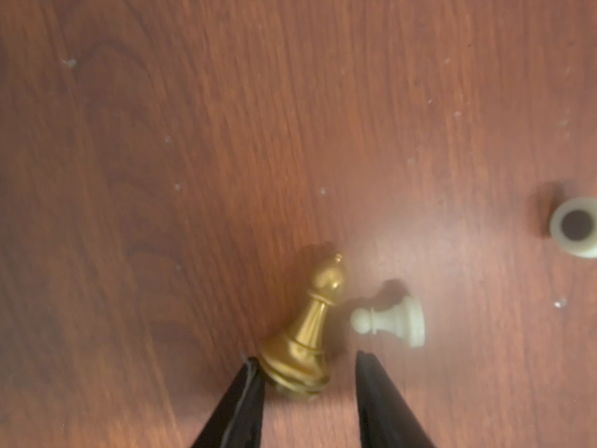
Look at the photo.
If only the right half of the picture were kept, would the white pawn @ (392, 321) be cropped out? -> no
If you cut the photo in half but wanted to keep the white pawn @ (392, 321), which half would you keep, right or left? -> right
